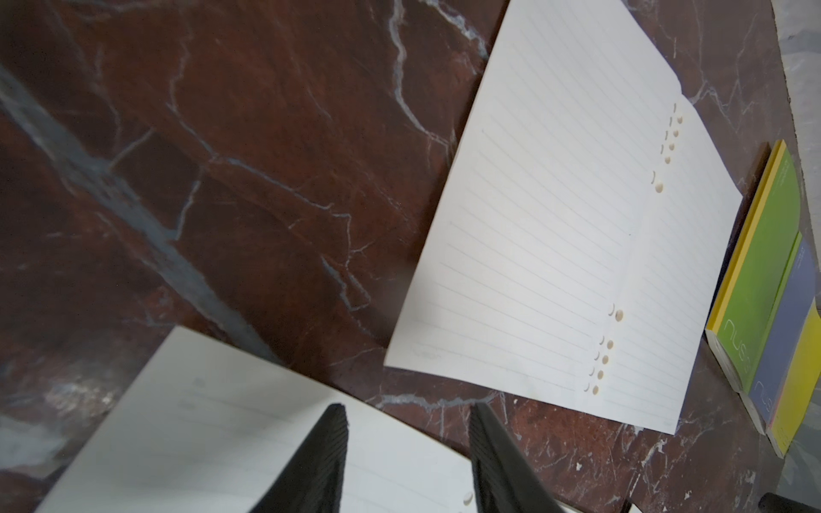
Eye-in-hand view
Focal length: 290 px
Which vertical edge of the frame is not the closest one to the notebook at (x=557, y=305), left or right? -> left
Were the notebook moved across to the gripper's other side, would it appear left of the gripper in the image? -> yes
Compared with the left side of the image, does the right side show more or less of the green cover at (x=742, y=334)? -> more
